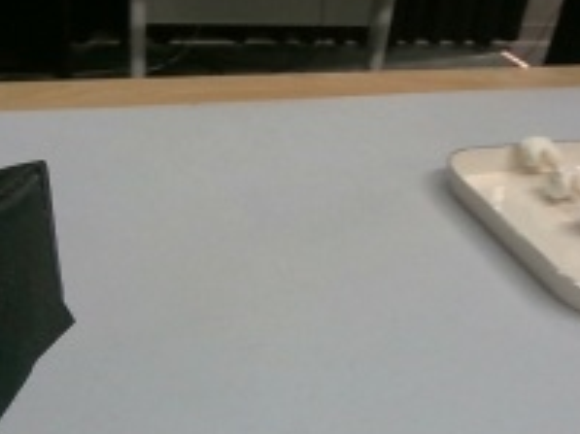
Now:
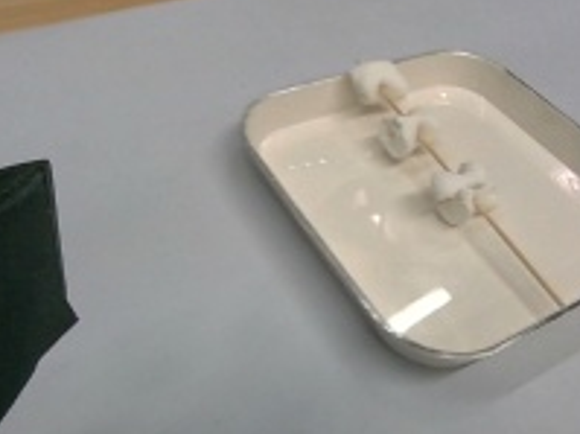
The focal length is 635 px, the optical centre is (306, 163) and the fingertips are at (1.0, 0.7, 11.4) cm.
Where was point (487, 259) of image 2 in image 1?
out of view
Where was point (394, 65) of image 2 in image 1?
[552, 142]
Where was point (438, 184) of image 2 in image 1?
out of view
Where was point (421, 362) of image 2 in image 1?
out of view
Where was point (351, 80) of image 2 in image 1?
[519, 148]
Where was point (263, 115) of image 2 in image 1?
[461, 162]
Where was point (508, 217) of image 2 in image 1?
out of view
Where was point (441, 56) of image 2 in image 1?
out of view
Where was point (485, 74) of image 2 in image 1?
out of view
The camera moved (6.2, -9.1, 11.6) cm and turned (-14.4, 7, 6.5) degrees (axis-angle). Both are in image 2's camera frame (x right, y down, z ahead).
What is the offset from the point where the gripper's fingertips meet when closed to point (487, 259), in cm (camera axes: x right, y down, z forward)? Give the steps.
Same point in image 1: out of view, so can't triangulate
Depth by eye ≈ 25.5 cm
Right of the camera = (x − centre x) × depth / focal length = (487 − 306) × 25.5 / 635 = 7.3 cm
Down from the camera = (y − centre y) × depth / focal length = (259 − 163) × 25.5 / 635 = 3.9 cm
Offset = (right, down, depth) − fingertips = (7.3, 3.9, 25.5) − (1.0, 0.7, 11.4) = (6.3, 3.2, 14.1) cm
Between the fingers? no
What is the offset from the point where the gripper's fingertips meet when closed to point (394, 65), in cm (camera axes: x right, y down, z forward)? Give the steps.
Same point in image 1: (552, 142)
Lens distortion: small
Without the rotation = (552, 142) rotated by (14.4, -7, -6.5) degrees = (462, -42)
Disparity in y = -42 − 65 = -107 px
Pixels from centre = -42 − 163 = -205 px
Depth = (focal length × move down − pixels from centre × move ahead) / disparity = (635 × (-9.1) − (-205) × 11.6) / (-107) = (-5778.5 − (-2378)) / (-107) = -3400.5 / (-107) = 31.8 cm
Right of the camera = (x − centre x) × depth / focal length = (394 − 306) × 31.8 / 635 = 4.4 cm
Down from the camera = (y − centre y) × depth / focal length = (65 − 163) × 31.8 / 635 = -4.9 cm
Offset = (right, down, depth) − fingertips = (4.4, -4.9, 31.8) − (1.0, 0.7, 11.4) = (3.4, -5.6, 20.4) cm
Between the fingers? no
